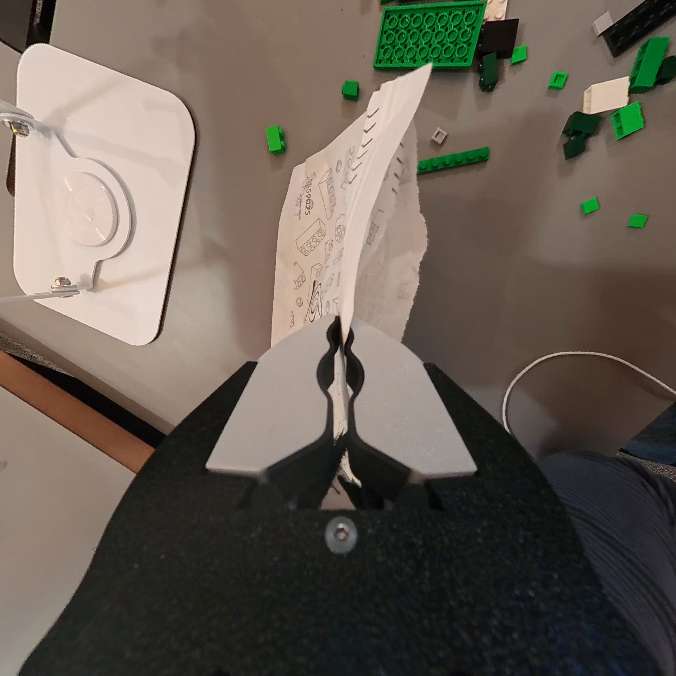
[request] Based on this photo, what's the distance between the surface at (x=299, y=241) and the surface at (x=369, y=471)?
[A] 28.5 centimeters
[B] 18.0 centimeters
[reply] [B] 18.0 centimeters
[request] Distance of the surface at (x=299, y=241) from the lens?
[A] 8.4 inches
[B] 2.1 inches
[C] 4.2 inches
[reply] [A] 8.4 inches
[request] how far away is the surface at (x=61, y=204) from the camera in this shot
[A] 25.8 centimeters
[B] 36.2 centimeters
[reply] [A] 25.8 centimeters
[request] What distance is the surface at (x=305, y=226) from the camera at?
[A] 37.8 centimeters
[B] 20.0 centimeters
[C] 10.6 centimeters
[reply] [B] 20.0 centimeters
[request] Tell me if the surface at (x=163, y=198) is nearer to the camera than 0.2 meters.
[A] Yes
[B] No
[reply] [B] No
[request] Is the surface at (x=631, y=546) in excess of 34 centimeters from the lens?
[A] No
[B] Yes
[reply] [A] No
